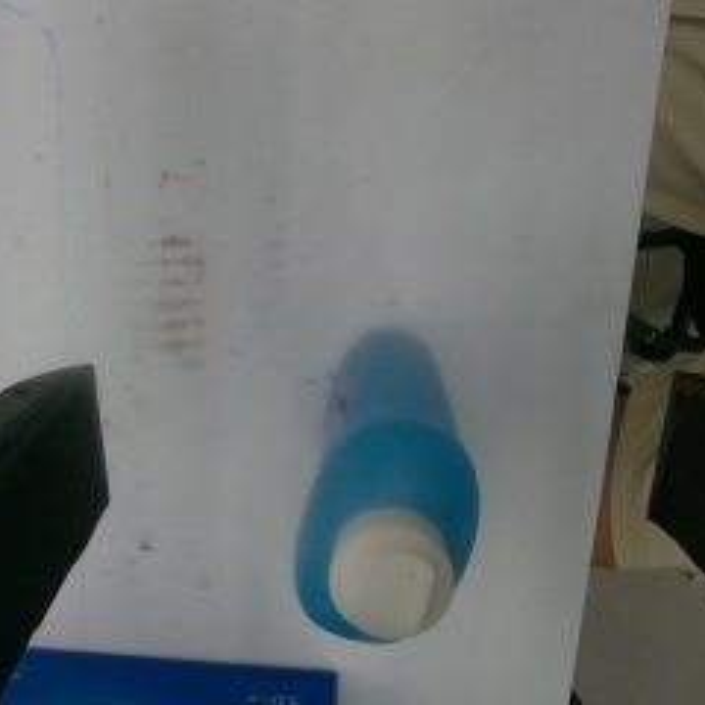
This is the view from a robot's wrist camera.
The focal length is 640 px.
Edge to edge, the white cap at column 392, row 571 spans 3.1 cm.
